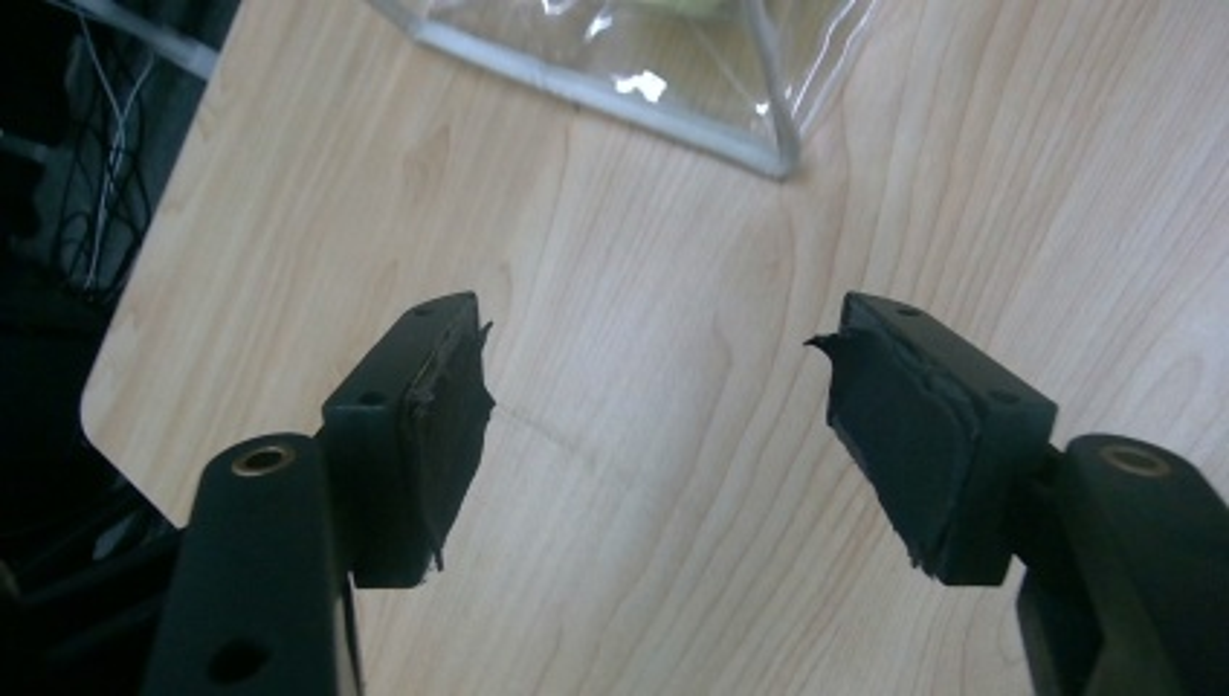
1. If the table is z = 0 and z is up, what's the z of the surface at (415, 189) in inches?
0.0 in
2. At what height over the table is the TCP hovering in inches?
4.9 in
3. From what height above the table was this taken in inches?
9.1 in
